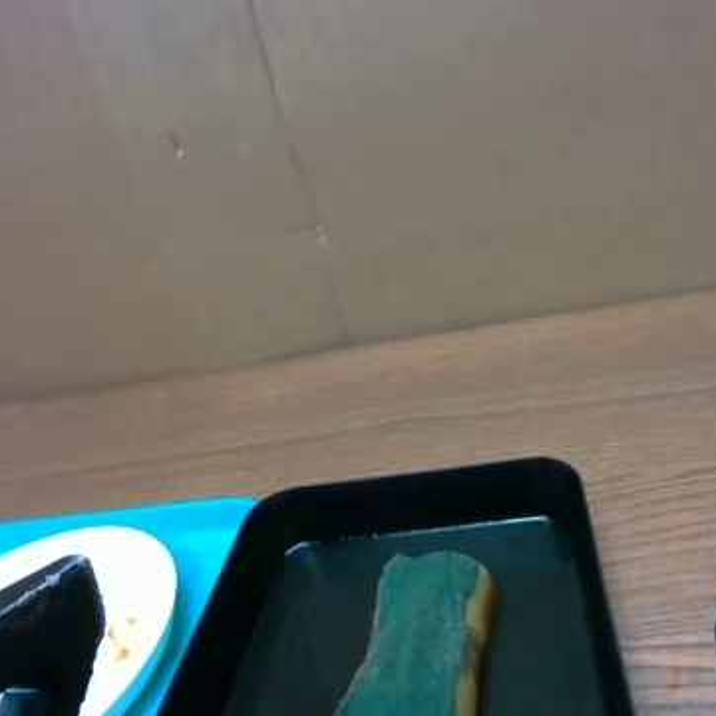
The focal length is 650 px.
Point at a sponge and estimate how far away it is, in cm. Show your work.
Position in the image: (436, 593)
Edge pixels: (374, 630), (482, 648)
Apparent size = sqrt((482 - 374)^2 + (648 - 630)^2) = 109 px
Actual size: about 4.8 cm
Distance = focal length * actual size / apparent size = 650 * 4.8 / 109 = 28.6 cm
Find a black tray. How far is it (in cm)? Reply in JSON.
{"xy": [273, 659], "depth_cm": 31.6}
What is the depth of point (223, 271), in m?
0.63
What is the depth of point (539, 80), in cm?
52.3
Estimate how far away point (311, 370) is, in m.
0.63
